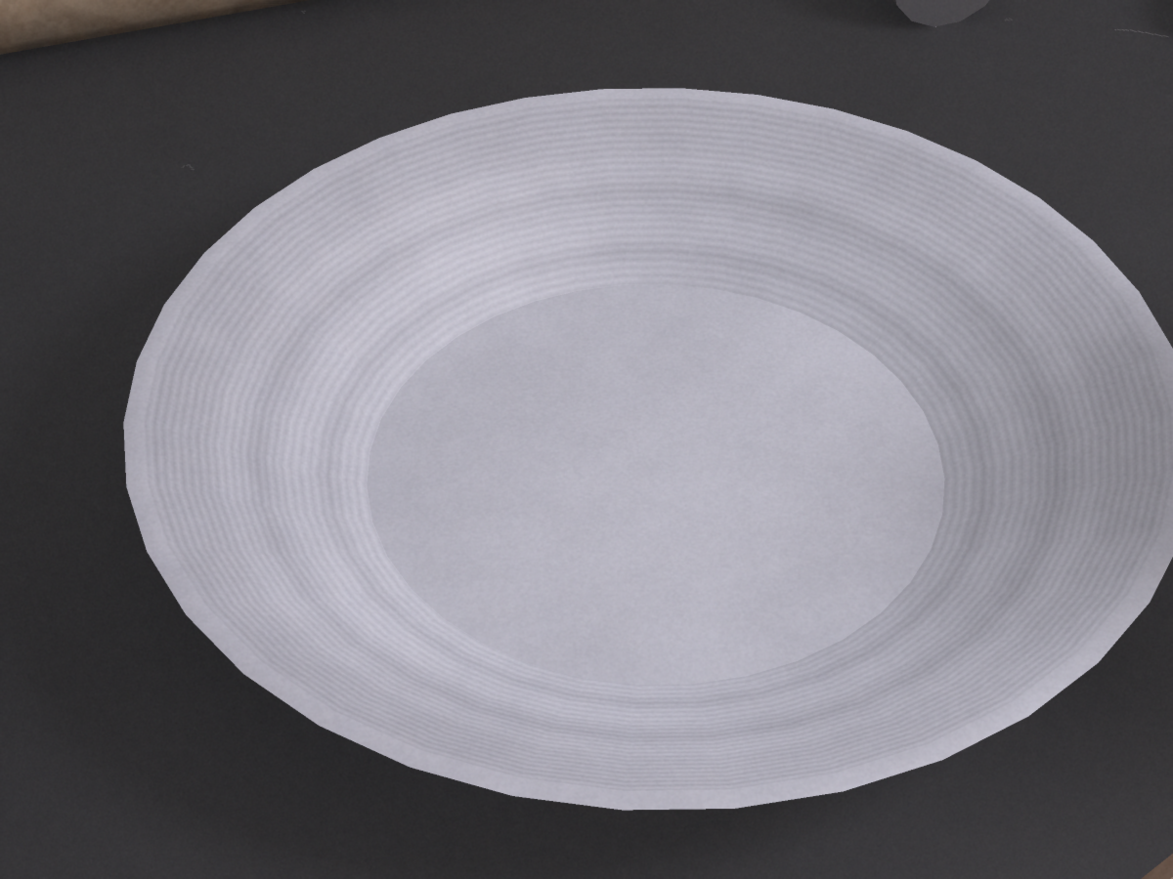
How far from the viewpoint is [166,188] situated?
0.41 m

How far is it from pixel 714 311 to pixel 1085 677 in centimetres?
9.7

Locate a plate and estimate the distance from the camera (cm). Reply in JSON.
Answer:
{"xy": [657, 448], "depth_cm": 35.4}

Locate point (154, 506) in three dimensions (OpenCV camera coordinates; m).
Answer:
(-0.064, 0.010, 0.320)

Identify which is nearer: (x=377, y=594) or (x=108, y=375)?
(x=377, y=594)

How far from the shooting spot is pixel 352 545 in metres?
0.34

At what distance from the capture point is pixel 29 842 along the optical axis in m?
0.30

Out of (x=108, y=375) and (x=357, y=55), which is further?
(x=357, y=55)

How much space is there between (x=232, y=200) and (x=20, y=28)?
0.07 metres

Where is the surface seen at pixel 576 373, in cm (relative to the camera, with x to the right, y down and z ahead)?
(-0.2, -1.1, 36.8)

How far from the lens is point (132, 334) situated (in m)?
0.38

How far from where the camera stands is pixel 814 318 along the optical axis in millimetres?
378

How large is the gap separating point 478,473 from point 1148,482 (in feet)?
0.34

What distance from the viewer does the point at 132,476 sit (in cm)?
32.5

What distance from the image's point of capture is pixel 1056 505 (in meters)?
0.33

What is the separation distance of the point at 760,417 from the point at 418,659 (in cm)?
7.9

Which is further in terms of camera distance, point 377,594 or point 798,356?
point 798,356

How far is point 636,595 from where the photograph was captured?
33.0 cm
